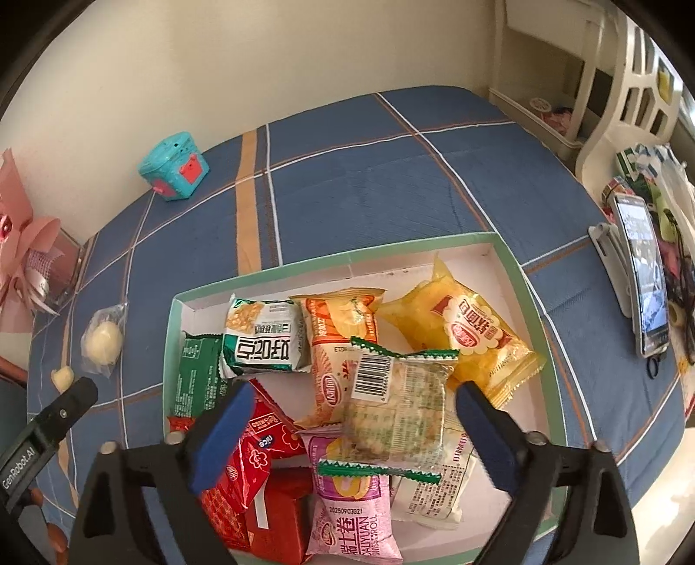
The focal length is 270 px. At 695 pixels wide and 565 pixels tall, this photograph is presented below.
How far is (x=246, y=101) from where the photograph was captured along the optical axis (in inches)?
12.63

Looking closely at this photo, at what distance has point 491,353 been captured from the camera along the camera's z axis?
136 mm

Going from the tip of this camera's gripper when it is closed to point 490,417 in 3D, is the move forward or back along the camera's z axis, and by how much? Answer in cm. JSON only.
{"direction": "back", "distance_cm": 5.7}

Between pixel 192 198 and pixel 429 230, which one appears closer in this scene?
pixel 429 230

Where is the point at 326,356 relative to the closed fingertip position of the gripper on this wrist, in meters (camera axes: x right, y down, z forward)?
(-0.016, -0.007, 0.025)

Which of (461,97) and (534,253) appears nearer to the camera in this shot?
(534,253)

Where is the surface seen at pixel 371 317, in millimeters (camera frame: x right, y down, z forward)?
(13, 8, 177)

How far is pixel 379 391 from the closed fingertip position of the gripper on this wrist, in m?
0.014

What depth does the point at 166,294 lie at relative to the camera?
250mm

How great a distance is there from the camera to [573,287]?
0.186 metres

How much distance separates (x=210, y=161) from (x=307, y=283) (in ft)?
1.077

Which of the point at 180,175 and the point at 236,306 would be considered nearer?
the point at 236,306

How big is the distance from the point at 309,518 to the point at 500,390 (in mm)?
152

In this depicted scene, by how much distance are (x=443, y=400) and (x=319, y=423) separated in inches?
2.97

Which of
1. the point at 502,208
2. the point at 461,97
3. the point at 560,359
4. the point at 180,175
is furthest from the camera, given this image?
the point at 461,97

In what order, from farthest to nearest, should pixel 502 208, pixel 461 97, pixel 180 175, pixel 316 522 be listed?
1. pixel 461 97
2. pixel 180 175
3. pixel 502 208
4. pixel 316 522

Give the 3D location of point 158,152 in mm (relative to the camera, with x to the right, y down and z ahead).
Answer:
(-275, -217, 257)

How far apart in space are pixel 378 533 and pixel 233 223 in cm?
31.3

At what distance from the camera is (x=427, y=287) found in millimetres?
165

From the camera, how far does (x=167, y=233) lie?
29.2 centimetres

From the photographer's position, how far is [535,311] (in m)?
0.156

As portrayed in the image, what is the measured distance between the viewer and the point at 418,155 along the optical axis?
0.273m

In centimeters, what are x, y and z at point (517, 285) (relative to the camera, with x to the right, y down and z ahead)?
(12.5, -1.5, 17.4)

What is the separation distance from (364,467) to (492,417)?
0.266 feet

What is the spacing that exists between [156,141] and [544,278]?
1.947 ft

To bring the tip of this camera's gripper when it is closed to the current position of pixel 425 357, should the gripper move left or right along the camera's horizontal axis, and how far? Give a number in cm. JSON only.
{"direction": "right", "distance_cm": 3.9}

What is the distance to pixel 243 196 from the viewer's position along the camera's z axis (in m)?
0.285
